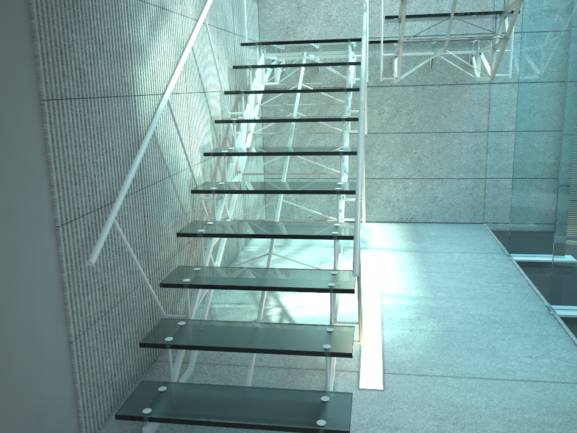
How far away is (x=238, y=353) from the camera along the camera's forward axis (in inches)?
102

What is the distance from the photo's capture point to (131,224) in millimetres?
2287

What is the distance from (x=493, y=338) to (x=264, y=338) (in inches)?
48.4

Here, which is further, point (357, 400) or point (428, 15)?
point (428, 15)

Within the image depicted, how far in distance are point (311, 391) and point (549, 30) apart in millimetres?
2336

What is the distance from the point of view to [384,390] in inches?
88.5

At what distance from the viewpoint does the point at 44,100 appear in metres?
1.69

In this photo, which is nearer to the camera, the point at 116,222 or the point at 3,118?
the point at 3,118

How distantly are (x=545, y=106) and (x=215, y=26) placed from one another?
2.05 meters

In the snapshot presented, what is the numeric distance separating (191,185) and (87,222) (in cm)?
110

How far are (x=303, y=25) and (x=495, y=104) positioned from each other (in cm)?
173

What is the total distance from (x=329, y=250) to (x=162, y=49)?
2100 mm

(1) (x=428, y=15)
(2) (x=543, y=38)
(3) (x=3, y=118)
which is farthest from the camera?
(1) (x=428, y=15)

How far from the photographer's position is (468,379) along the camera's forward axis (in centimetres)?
231

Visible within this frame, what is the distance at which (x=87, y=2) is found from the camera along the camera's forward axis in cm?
190

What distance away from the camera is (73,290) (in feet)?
6.07

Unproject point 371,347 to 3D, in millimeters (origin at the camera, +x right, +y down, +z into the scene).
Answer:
(397, 629, 2605)

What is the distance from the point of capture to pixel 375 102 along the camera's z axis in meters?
4.67

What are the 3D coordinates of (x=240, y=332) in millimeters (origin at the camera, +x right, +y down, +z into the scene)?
(-194, 466, 2201)

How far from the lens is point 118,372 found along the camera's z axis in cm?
219

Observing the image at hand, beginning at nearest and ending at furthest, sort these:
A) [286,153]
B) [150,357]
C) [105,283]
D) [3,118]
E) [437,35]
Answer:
[3,118], [105,283], [150,357], [286,153], [437,35]

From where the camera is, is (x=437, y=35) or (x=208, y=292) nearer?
(x=208, y=292)

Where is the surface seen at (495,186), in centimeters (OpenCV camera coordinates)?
(165, -24, 428)
